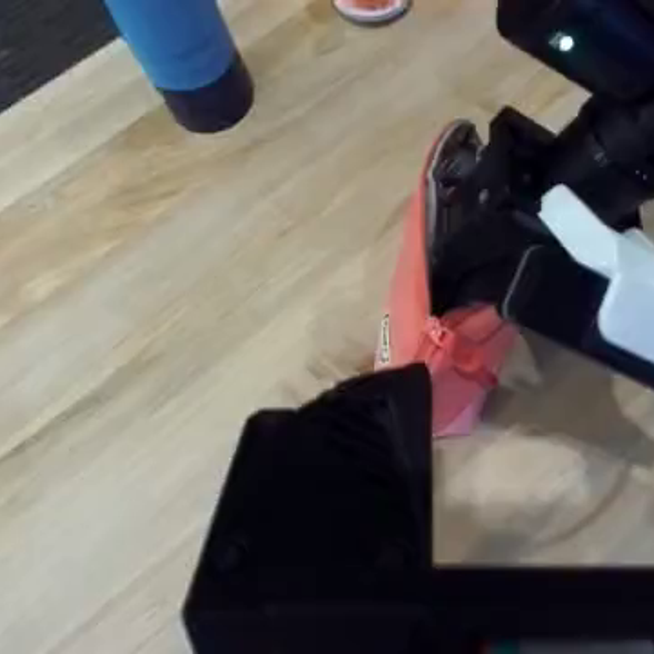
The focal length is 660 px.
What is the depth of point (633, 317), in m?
0.227
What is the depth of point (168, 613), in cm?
45.5
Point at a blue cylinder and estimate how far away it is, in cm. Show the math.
Pixel: (175, 33)
Endpoints: (147, 74), (230, 32)
Apparent size = √((230 − 147)² + (74 − 32)²) = 93 px
Real size ≈ 7.0 cm
Depth = focal length × real size / apparent size = 660 × 7.0 / 93 = 49.7 cm
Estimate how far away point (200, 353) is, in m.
0.511
